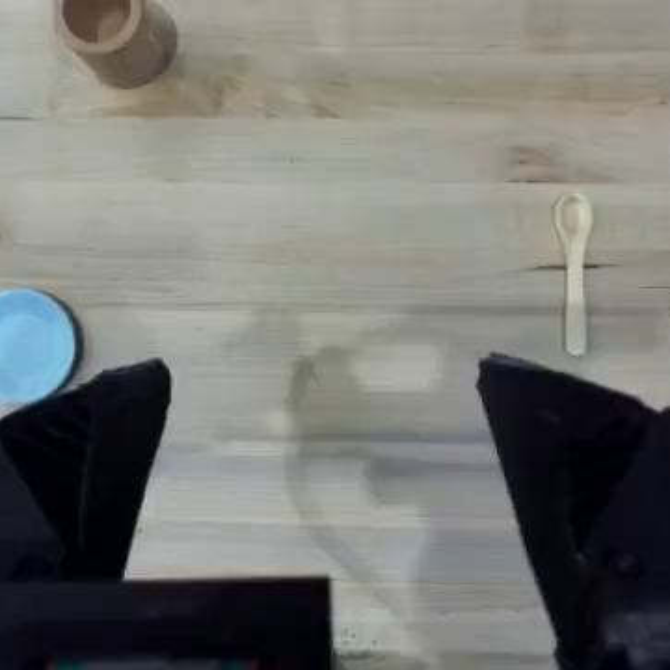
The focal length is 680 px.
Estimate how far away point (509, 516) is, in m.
0.462
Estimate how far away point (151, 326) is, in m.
0.476
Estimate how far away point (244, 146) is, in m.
0.479
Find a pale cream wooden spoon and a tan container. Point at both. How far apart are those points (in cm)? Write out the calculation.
Pale cream wooden spoon: pixel (574, 207), depth: about 46.8 cm
Tan container: pixel (118, 34), depth: about 45.7 cm
Difference across the image: about 33.0 cm
Depth difference = 46.8 - 45.7 = 1.1 cm
Straight-line distance = sqrt(difference across the image^2 + depth difference^2) = sqrt(33.0^2 + 1.1^2) = 33.0 cm
